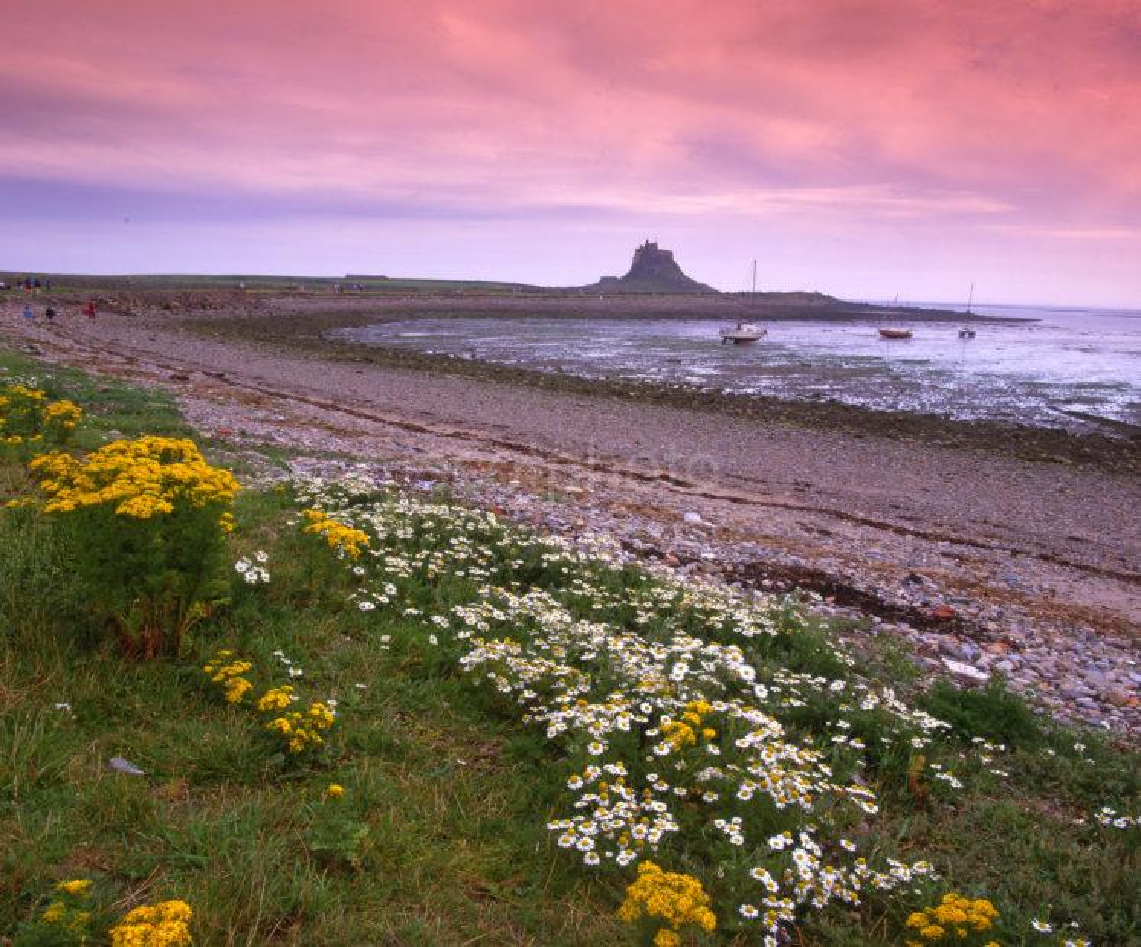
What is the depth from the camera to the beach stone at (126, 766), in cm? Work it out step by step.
Edges: (109, 758), (144, 776)
Physical size across the line of sight: about 24.4 cm
Size in pixels = sqrt((144 - 109)^2 + (776 - 758)^2) = 39 px
Focal length: about 770 px
Distance from the camera = focal length * physical size / size in pixels = 770 * 24.4 / 39 = 481.7 cm
